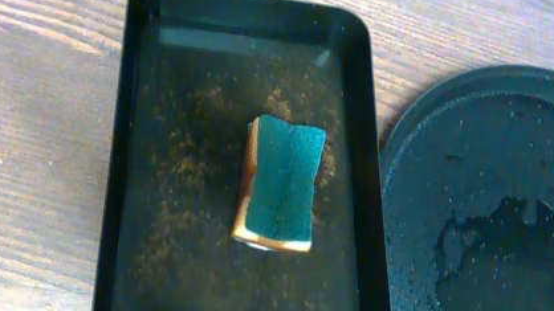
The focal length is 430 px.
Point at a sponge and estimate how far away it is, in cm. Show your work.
Location: (286, 144)
Endpoints: (270, 249), (290, 124)
Size in the image = √((290 - 270)² + (249 - 124)²) = 127 px
Actual size ≈ 9.1 cm
Distance = focal length × actual size / size in the image = 430 × 9.1 / 127 = 30.8 cm
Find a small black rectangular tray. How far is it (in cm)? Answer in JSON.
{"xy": [236, 56], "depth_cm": 35.1}
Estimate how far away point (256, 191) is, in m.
0.29
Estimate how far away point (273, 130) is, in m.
0.31
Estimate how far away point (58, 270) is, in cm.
28.0
